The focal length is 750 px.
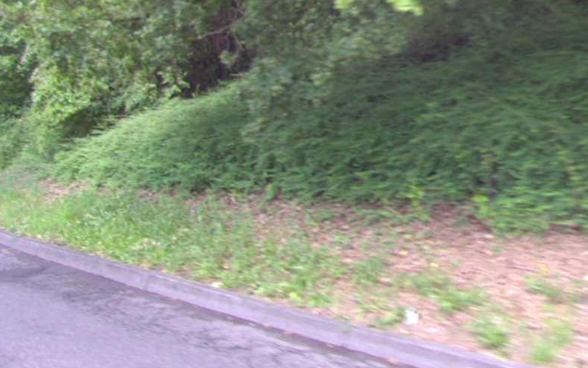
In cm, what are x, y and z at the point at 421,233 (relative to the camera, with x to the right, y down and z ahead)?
(117, 45, 684)

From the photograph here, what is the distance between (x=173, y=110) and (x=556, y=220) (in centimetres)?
848

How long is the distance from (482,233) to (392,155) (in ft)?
5.53

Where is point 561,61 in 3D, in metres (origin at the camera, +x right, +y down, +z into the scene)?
(2.80, -1.24, 7.49)

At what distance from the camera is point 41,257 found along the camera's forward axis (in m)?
10.1

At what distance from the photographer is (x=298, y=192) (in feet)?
28.9

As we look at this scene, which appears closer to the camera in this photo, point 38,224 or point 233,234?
point 233,234

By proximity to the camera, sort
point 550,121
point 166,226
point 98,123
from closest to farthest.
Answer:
point 550,121, point 166,226, point 98,123

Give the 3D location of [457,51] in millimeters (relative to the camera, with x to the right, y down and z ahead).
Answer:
(2246, -1778, 10102)

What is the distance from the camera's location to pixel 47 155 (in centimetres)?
1556

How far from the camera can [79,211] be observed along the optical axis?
11.2 metres

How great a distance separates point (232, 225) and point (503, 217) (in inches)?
129

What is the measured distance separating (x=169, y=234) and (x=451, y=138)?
3438mm

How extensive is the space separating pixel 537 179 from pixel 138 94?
9.08 meters

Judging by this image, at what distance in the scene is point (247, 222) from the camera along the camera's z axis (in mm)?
7929

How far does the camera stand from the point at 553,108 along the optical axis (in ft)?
22.5

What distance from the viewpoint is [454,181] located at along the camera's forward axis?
7138 millimetres

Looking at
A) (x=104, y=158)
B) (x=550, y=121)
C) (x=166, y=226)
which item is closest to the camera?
(x=550, y=121)

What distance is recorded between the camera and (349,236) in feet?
24.1

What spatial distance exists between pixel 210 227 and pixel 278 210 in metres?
0.78

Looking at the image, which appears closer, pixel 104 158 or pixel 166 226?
pixel 166 226

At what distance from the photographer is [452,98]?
26.1 ft
